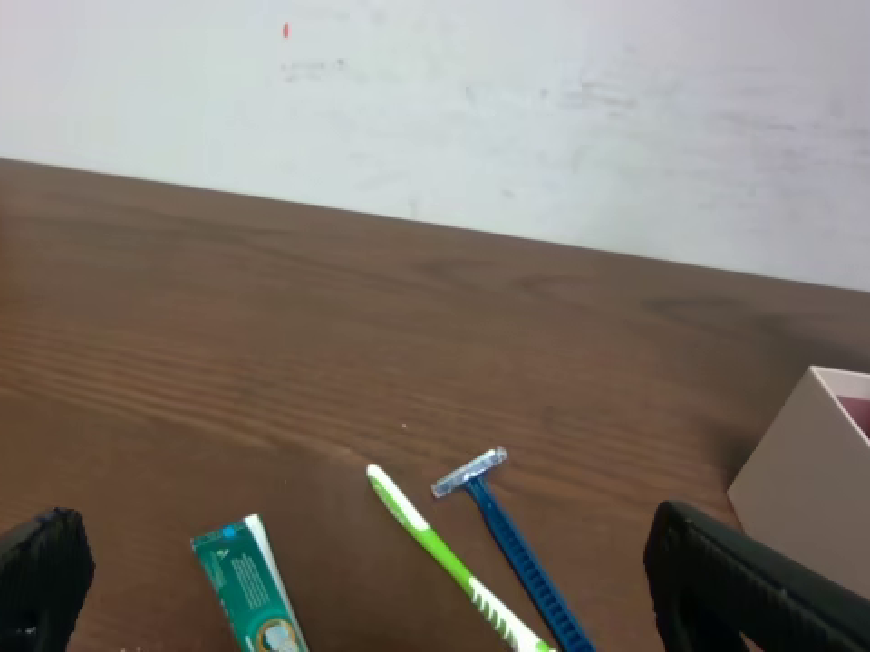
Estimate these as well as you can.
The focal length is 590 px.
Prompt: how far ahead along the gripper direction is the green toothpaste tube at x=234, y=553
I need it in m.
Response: About 0.121 m along the axis.

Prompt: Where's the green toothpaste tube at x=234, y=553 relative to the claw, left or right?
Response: left

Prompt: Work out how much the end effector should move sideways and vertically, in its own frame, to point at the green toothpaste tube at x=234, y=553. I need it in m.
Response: Shift 0.053 m left and 0.135 m down.

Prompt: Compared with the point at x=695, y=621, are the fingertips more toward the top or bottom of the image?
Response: The fingertips are closer to the top edge than the point at x=695, y=621.

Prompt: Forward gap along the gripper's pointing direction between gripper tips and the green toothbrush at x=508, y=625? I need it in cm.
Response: Still 9.4 cm.

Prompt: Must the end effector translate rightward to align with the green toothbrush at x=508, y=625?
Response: Yep

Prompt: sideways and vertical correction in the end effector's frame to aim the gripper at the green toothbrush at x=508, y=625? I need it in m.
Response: The gripper should go 0.065 m right and 0.148 m down.

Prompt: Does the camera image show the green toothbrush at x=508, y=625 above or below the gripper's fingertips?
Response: The green toothbrush at x=508, y=625 appears below the gripper's fingertips in the camera image.

